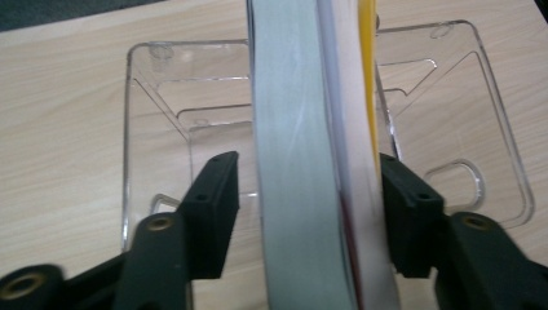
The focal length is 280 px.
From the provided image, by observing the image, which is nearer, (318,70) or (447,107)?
(318,70)

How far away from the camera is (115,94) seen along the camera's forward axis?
317mm

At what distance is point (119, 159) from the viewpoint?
0.990 feet

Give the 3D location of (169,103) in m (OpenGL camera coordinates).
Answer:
(-0.118, 0.058, -0.318)

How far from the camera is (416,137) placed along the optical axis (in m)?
0.331

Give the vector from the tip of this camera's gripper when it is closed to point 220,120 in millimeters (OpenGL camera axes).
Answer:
(-71, 47, -205)

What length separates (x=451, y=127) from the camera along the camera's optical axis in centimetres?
33.7

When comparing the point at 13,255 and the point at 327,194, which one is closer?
the point at 327,194

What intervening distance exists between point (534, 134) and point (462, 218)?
0.391m

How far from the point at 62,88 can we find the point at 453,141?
0.457 meters

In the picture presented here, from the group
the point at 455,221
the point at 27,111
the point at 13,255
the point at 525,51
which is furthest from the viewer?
the point at 525,51

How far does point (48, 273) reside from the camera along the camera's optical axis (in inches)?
2.29

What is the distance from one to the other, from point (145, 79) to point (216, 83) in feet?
0.468

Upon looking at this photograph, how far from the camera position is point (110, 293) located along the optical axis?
0.203 feet

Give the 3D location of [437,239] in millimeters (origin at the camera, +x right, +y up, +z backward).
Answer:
(41, -21, -70)

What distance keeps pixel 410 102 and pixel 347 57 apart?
30.1 cm

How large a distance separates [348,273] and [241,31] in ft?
1.096

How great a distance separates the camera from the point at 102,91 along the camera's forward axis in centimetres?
31.6

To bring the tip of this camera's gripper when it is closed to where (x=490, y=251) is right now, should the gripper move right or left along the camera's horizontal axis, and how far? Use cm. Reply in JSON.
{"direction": "right", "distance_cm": 3.5}

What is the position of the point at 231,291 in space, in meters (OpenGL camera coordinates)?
(-0.043, -0.137, -0.281)

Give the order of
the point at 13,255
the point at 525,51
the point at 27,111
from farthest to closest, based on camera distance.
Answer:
1. the point at 525,51
2. the point at 27,111
3. the point at 13,255

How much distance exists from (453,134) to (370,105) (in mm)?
317

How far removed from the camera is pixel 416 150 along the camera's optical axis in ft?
1.073

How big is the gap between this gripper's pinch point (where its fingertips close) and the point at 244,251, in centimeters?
20.3

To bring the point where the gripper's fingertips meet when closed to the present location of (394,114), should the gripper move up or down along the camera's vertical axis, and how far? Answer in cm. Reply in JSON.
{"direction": "up", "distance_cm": 5.6}

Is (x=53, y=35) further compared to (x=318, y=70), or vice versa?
(x=53, y=35)

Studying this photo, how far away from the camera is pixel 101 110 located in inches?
12.27
